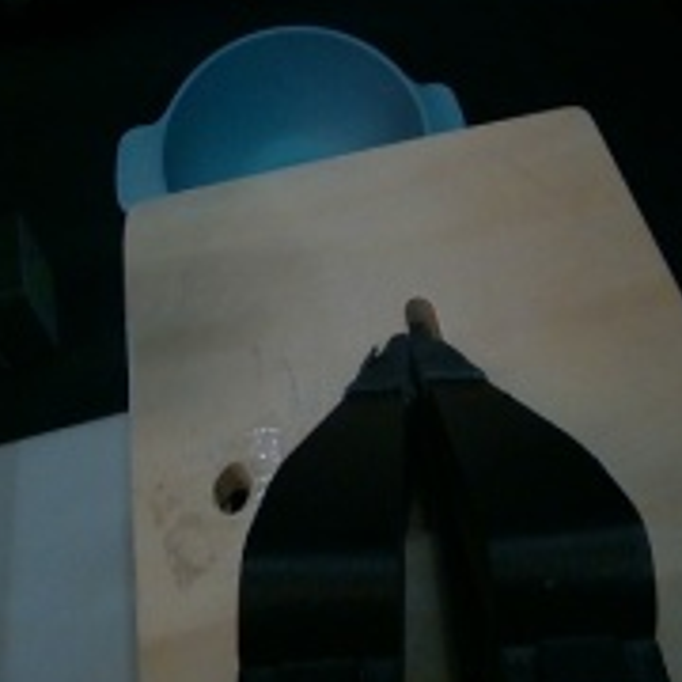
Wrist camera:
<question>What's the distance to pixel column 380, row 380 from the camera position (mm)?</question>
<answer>Pixel column 380, row 380 sits about 115 millimetres away.</answer>
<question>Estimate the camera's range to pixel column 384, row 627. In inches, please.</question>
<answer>Depth: 2.8 inches.</answer>
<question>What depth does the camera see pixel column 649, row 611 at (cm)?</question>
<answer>Its depth is about 7.1 centimetres.</answer>
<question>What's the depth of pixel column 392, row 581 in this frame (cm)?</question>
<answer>Looks like 7.2 centimetres.</answer>
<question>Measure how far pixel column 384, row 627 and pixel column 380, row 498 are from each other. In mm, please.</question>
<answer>Around 14 millimetres.</answer>
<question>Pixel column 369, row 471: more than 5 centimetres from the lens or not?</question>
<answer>yes</answer>
